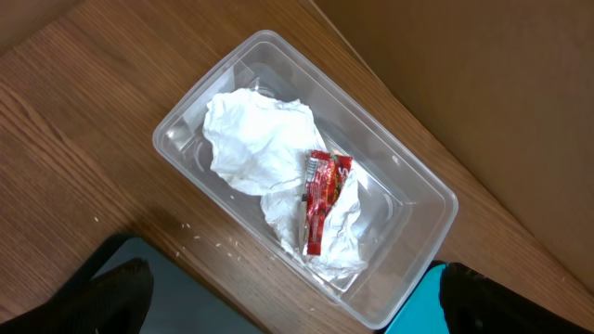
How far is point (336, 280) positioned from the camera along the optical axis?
1.348 ft

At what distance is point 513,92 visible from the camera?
0.35 m

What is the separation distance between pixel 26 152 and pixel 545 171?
2.161 ft

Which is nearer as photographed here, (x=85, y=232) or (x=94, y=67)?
(x=85, y=232)

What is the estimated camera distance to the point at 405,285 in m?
0.34

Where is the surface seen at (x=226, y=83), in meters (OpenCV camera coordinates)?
(-0.085, -0.100, 0.358)

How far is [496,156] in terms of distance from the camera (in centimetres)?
43.8

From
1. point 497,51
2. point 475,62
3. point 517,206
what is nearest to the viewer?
point 497,51

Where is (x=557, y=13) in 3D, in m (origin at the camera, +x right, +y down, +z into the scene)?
(0.239, -0.142, 0.275)

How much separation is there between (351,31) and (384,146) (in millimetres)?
211

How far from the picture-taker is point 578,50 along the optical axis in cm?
28.2

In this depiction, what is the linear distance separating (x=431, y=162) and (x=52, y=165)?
20.88 inches

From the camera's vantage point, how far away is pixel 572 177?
1.225ft

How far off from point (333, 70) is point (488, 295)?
44.1 cm

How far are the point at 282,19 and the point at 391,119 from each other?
0.23 meters

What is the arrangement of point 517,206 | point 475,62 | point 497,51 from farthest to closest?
point 517,206, point 475,62, point 497,51

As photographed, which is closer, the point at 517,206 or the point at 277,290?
the point at 277,290

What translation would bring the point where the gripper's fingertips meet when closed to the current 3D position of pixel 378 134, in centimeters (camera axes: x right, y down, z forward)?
(9.8, -7.4, 27.0)

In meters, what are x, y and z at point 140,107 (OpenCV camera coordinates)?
(-0.210, -0.081, 0.399)

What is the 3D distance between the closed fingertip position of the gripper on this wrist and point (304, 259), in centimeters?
29.1

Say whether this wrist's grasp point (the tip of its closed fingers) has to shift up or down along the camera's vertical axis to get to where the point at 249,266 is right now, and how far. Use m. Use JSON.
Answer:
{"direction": "down", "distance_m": 0.097}

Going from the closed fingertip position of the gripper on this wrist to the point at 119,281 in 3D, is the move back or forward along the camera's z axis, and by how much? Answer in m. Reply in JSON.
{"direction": "back", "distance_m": 0.017}

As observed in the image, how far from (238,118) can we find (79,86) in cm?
21.0

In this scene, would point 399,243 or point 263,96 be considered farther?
point 399,243

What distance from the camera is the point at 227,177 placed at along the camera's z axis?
0.39 metres

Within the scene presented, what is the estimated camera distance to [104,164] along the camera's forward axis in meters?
0.38

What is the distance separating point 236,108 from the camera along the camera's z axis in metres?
0.39
